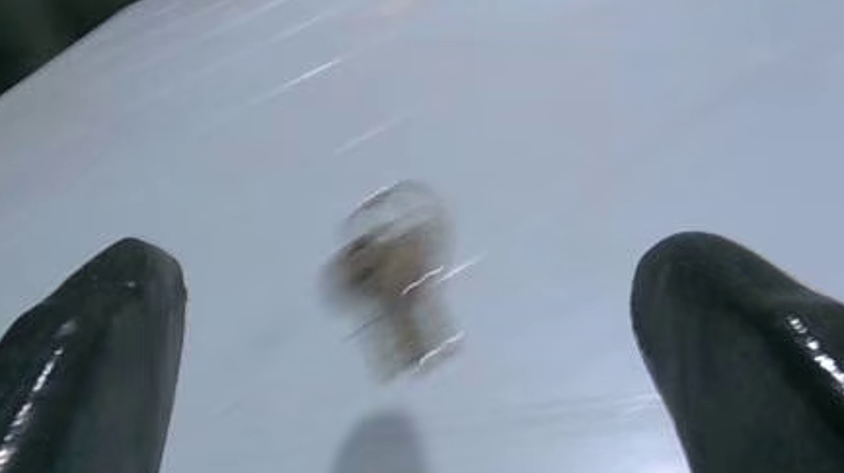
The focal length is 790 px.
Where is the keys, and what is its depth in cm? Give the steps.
Position in the image: (396, 273)
Opposite edges: (348, 313), (449, 251)
Size in pixels = sqrt((449 - 348)**2 + (313 - 251)**2) = 119 px
Physical size ~ 3.0 cm
Depth = focal length * physical size / size in pixels = 790 * 3.0 / 119 = 19.9 cm
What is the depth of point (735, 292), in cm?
8.0
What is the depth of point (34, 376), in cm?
6.8
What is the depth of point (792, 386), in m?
0.069
